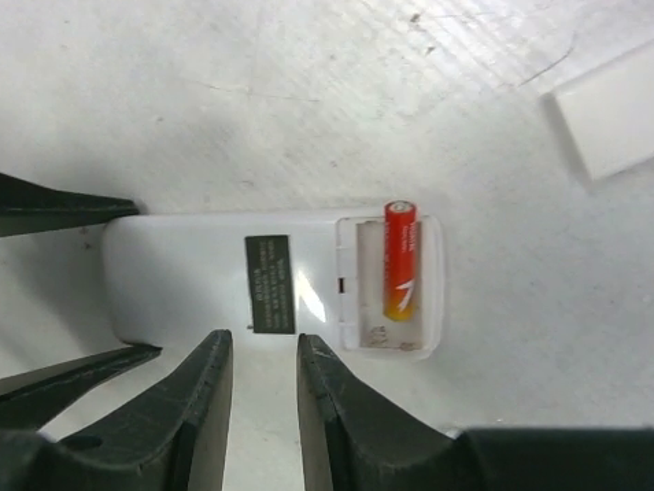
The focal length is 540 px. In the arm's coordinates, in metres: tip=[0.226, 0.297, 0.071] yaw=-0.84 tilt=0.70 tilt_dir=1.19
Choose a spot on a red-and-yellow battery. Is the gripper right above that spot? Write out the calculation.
Red-and-yellow battery: pixel (402, 229)
Where the gripper would land: (312, 296)
Error right in the picture ≈ 0.031 m
Error up in the picture ≈ 0.027 m
Picture right, in the arm's axes = (cos(yaw), sin(yaw)) = (cos(-0.84), sin(-0.84)) = (0.667, -0.745)
Picture up, in the arm's axes = (-sin(yaw), cos(yaw)) = (0.745, 0.667)
Move = error right * picture right + error up * picture up = 0.031 * (0.667, -0.745) + 0.027 * (0.745, 0.667) = (0.041, -0.005) m
New position = tip + move = (0.226, 0.297) + (0.041, -0.005) = (0.267, 0.292) m
Distance to move = sqrt(0.041^2 + (-0.005)^2) = 0.041 m
Lined up (within 0.02 m)? 0.041 >= 0.02, so no
